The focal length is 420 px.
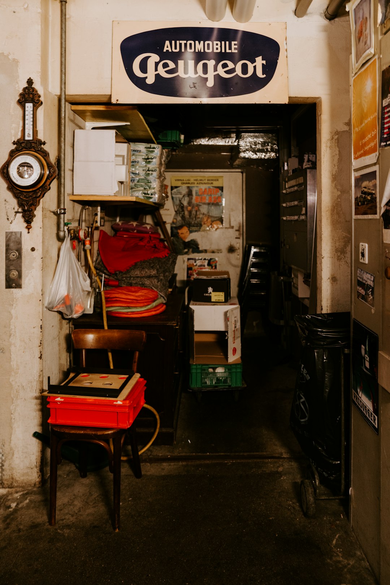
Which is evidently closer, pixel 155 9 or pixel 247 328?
pixel 155 9

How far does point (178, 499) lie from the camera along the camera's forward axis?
2316 millimetres

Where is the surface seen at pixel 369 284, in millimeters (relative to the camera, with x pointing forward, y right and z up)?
(1757, 733, 32)

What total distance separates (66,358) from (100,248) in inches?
36.1

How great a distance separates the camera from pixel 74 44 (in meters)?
2.49

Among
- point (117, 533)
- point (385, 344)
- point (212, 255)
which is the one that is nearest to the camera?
point (385, 344)

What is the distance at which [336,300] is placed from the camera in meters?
2.54

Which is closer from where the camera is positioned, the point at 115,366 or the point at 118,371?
the point at 118,371

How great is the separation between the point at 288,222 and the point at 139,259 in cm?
179

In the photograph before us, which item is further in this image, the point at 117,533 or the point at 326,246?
the point at 326,246

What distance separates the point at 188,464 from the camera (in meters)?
2.67

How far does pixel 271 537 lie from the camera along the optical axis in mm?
2014

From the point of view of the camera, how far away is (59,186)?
2508 mm

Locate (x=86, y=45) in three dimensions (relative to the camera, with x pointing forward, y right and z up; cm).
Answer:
(249, -65, 147)

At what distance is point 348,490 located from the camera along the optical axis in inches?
85.3

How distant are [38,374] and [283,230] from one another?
11.3 ft

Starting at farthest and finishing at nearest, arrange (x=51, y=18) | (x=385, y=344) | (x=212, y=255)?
(x=212, y=255) → (x=51, y=18) → (x=385, y=344)

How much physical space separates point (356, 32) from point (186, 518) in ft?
7.94

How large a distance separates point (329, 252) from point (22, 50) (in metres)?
2.10

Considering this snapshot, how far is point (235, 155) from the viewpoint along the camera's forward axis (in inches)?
214

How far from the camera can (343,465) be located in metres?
2.10

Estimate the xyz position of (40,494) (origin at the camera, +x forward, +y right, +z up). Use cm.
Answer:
(237, -88, -115)

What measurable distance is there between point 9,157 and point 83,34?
0.87 metres
